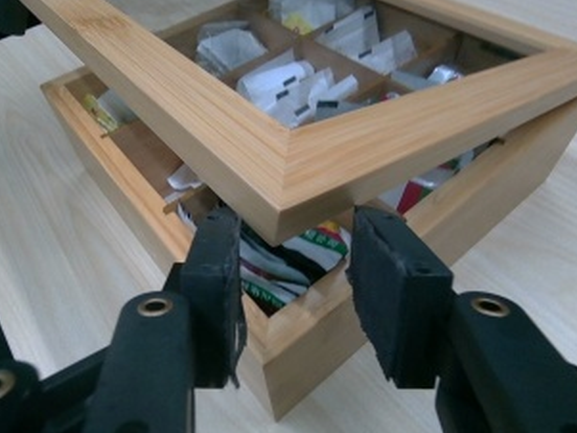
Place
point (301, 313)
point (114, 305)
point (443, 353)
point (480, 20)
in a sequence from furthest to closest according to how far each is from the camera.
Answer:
point (480, 20) > point (114, 305) > point (301, 313) > point (443, 353)

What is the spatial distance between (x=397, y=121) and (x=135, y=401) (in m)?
0.117

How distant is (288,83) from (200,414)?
0.627 ft

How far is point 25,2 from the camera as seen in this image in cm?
20.1

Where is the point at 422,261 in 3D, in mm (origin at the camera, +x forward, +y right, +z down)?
(74, 23, 8)

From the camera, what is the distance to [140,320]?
63 mm

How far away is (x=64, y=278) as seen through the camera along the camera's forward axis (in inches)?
9.65

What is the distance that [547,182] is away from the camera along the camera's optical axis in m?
0.282

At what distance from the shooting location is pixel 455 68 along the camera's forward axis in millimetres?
265

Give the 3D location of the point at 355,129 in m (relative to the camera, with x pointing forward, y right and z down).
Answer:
(0.130, 0.020, -0.027)

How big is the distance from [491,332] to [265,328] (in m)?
0.092

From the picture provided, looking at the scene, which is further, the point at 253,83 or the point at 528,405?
the point at 253,83

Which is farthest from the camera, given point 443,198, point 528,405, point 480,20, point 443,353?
point 480,20

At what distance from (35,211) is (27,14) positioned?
13.1cm

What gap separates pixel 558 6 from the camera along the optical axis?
0.430 m

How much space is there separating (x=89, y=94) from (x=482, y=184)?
9.32 inches

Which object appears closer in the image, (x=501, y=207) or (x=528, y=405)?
(x=528, y=405)

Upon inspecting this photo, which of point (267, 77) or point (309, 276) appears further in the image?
point (267, 77)

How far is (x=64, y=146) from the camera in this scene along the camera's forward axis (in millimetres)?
324

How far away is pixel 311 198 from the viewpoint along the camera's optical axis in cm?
9.3

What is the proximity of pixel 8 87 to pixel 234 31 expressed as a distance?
0.849 feet

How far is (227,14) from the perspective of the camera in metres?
0.298

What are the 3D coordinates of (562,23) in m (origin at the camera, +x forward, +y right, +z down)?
(0.408, 0.259, -0.183)
